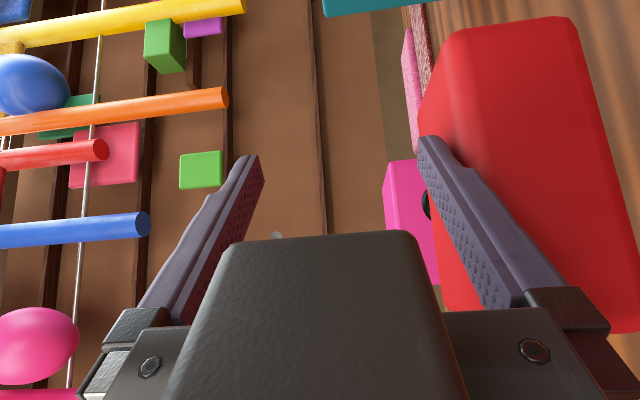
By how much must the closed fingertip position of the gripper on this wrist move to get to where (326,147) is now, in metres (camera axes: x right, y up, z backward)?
(0.026, 0.260, -1.558)

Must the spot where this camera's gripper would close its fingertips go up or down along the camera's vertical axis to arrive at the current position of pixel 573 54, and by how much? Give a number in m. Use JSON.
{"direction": "up", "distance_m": 0.042}

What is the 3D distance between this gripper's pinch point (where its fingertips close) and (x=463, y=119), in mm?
61

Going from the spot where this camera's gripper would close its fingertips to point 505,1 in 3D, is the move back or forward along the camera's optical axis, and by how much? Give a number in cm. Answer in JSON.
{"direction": "forward", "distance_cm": 17.7}

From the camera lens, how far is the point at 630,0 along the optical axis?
197mm

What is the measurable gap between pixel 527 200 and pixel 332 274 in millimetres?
118

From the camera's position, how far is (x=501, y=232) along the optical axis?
0.301 ft

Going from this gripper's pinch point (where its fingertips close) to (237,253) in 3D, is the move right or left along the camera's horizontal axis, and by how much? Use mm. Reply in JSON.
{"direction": "left", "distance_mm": 22}

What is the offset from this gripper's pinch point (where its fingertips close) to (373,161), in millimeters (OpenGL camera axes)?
(269, 180, -1509)

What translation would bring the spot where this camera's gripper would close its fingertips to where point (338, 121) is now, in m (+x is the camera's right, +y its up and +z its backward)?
(0.091, 0.405, -1.580)

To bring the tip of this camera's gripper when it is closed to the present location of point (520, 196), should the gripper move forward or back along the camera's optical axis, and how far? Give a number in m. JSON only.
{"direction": "back", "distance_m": 0.038}

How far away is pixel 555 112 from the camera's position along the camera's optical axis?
0.440ft

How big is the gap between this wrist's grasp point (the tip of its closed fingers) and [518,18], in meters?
0.29

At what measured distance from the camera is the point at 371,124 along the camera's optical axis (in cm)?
171.9

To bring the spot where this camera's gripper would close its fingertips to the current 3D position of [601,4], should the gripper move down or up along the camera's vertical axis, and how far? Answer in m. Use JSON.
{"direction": "up", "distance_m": 0.112}

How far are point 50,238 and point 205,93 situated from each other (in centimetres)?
99.0

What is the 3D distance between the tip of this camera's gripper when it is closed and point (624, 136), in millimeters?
196

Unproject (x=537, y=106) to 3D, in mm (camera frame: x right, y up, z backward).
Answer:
(92, 39, -136)

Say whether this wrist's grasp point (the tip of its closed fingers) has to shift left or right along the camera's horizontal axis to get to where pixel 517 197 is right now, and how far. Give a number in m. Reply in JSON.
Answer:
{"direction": "right", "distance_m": 0.070}

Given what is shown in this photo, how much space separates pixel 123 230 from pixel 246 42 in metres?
1.26
